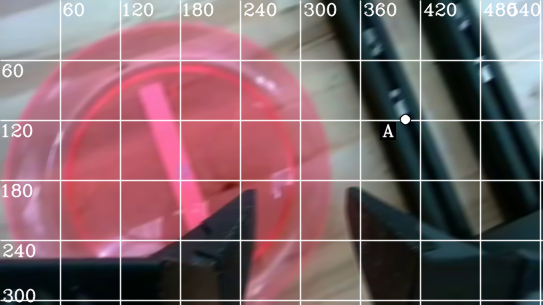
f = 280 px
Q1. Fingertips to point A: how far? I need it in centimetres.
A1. 8.1 centimetres

